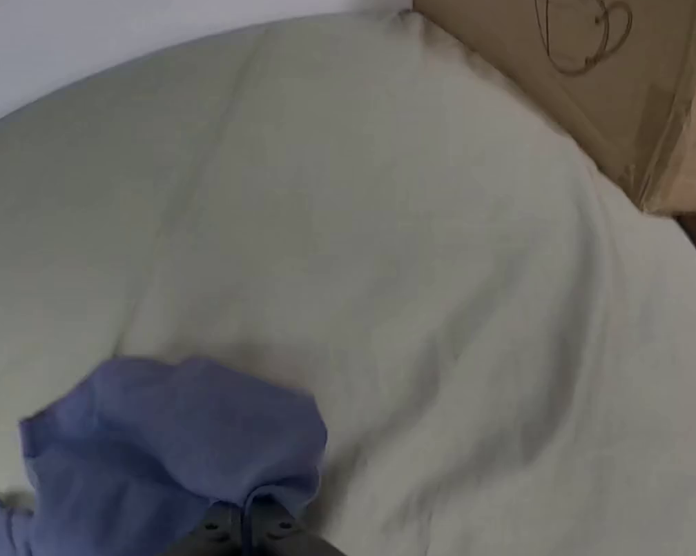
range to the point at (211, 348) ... 19.1 centimeters.
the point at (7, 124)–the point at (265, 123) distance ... 57.1 centimeters.
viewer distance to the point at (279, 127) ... 33.4 centimeters.
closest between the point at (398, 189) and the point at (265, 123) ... The point at (398, 189).
